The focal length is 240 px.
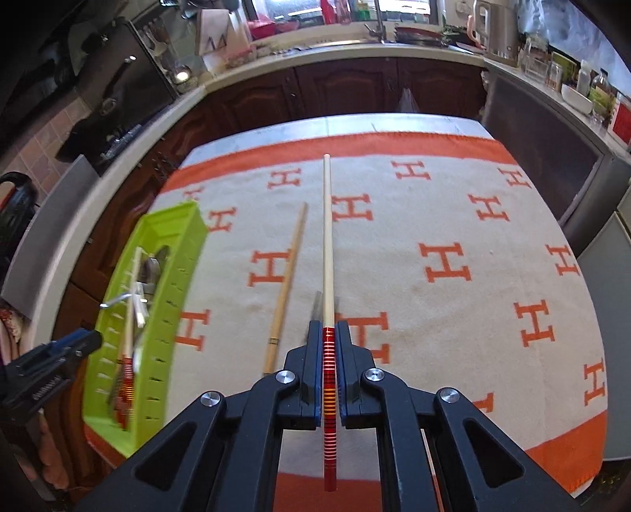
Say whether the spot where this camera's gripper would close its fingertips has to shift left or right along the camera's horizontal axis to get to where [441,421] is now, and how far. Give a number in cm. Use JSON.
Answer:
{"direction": "right", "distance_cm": 3.3}

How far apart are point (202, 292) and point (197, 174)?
0.916 feet

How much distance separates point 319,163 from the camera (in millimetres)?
333

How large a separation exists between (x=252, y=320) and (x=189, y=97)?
0.83 meters

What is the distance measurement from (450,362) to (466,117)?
104.0 centimetres

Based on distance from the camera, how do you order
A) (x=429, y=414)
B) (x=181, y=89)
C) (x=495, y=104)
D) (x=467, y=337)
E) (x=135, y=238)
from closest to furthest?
(x=429, y=414)
(x=467, y=337)
(x=135, y=238)
(x=495, y=104)
(x=181, y=89)

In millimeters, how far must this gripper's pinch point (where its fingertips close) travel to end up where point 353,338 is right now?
72

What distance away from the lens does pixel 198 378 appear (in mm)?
193

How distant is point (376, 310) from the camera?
0.20 meters

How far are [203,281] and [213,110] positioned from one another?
2.879ft

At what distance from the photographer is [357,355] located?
89 millimetres

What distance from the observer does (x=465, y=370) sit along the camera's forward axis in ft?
0.53

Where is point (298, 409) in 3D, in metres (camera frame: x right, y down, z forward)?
(-0.009, 0.043, 0.065)

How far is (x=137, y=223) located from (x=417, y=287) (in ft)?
2.03

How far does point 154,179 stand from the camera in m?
0.50

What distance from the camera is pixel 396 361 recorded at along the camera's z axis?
179 mm

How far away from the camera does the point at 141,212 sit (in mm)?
468

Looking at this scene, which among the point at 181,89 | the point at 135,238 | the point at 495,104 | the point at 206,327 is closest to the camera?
the point at 206,327

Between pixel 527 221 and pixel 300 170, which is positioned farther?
pixel 300 170

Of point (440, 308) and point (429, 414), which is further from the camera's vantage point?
point (440, 308)

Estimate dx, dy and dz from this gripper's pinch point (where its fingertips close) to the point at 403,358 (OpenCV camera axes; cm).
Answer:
(6.1, 3.5, 4.9)

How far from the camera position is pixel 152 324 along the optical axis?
0.18 m

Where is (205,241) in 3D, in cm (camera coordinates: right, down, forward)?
(-15.8, -3.8, 28.6)

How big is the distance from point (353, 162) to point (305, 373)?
12.26 inches

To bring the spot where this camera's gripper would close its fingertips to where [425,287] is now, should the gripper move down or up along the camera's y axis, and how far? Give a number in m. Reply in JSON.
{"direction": "up", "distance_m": 0.020}

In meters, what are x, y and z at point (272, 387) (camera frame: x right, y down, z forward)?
(-0.018, 0.038, 0.070)
